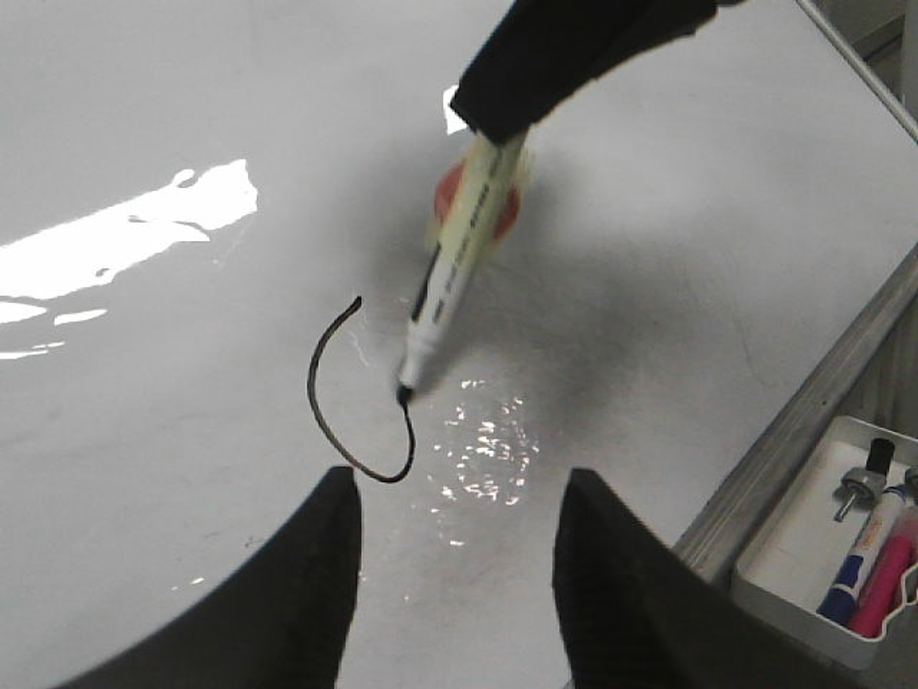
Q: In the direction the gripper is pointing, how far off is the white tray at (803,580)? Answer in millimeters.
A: 270 mm forward.
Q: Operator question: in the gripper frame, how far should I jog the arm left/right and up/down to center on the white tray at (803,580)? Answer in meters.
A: It's 0.225 m to the right and 0.248 m down.
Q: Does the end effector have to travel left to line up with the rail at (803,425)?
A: No
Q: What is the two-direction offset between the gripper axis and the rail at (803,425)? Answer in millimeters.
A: The alignment correction needed for the rail at (803,425) in the gripper's own frame is 169 mm to the right and 98 mm down.
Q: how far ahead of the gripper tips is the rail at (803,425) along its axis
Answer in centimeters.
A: Around 20.3 cm forward.
